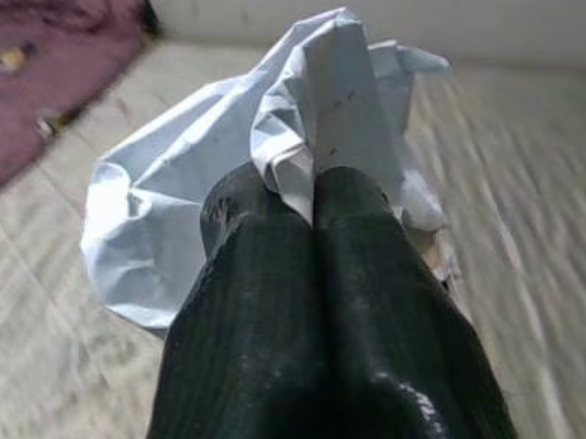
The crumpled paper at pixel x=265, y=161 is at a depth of 85 mm.
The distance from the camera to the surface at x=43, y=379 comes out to 599 mm.
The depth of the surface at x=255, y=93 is 111 mm.
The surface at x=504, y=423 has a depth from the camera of 65 mm.
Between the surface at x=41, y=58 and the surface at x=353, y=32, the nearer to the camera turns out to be the surface at x=353, y=32.
